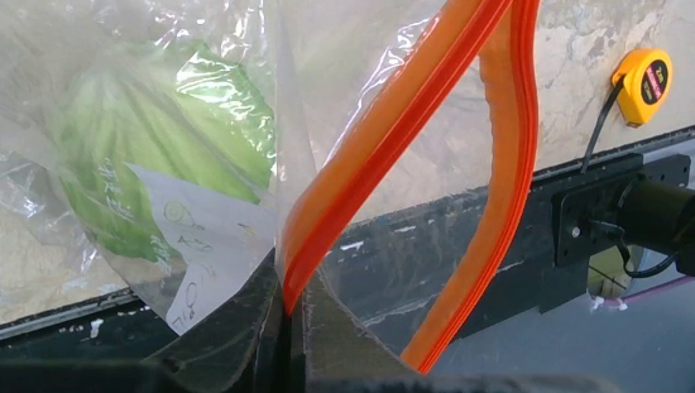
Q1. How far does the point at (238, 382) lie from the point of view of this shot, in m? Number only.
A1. 0.06

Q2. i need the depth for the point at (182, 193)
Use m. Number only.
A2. 0.21

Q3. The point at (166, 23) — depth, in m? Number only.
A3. 0.27

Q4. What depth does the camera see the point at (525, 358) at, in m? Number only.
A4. 0.52

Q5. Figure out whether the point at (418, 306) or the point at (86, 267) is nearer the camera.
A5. point at (86, 267)

